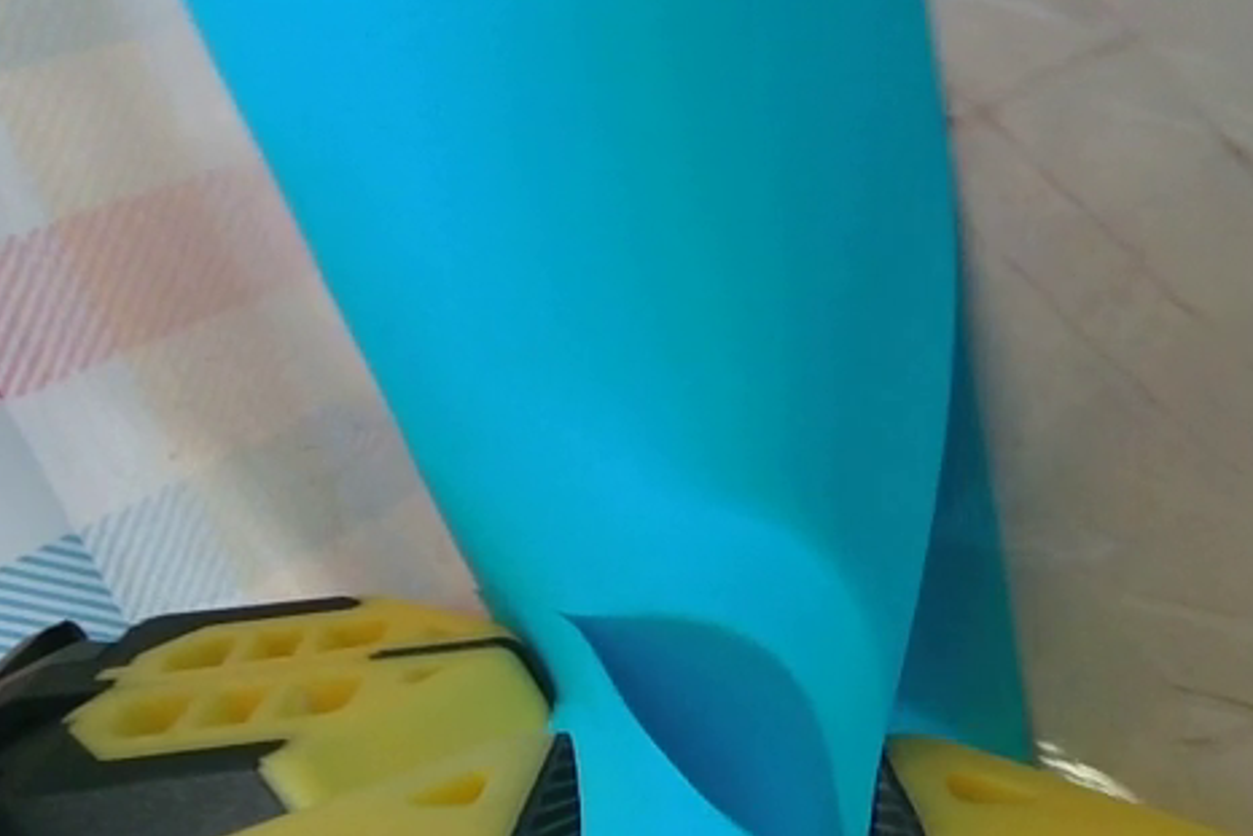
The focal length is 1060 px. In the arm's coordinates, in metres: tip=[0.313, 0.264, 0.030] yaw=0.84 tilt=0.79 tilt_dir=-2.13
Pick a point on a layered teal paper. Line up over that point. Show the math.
Layered teal paper: pixel (563, 14)
Spot straight below the gripper: (845, 669)
Error right in the picture: about -0.032 m
Error up in the picture: about 0.057 m
Picture right, in the arm's axes = (cos(yaw), sin(yaw)) = (cos(0.84), sin(0.84)) = (0.667, 0.745)
Picture up, in the arm's axes = (-sin(yaw), cos(yaw)) = (-0.745, 0.667)
Move = error right * picture right + error up * picture up = -0.032 * (0.667, 0.745) + 0.057 * (-0.745, 0.667) = (-0.064, 0.014) m
Goal = tip + move = (0.313, 0.264) + (-0.064, 0.014) = (0.249, 0.278) m
Length of the move = sqrt((-0.064)^2 + 0.014^2) = 0.066 m
Lined up already (within 0.02 m)? 0.066 >= 0.02, so no
